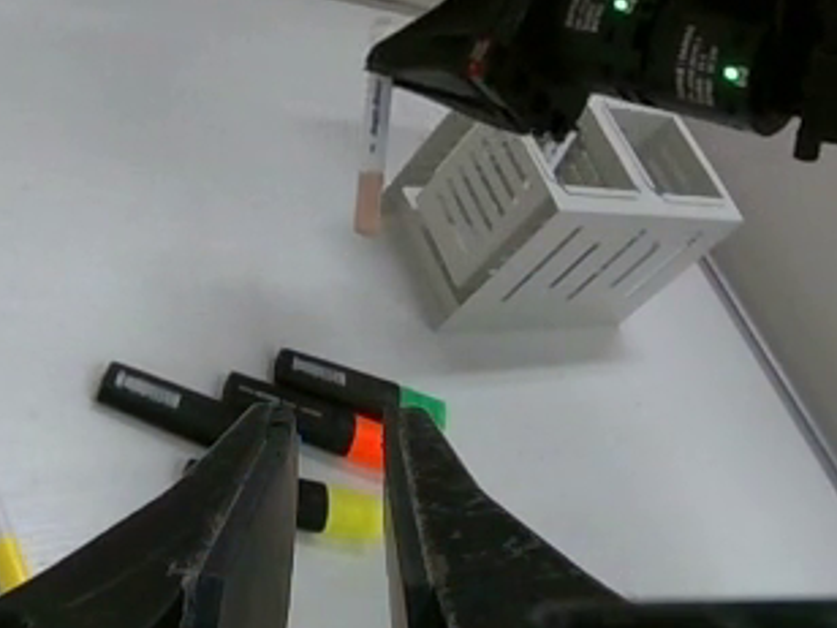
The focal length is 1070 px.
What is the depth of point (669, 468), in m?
0.728
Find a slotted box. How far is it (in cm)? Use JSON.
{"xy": [555, 210], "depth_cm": 60.1}
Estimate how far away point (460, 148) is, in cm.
66.3
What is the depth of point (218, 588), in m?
0.085
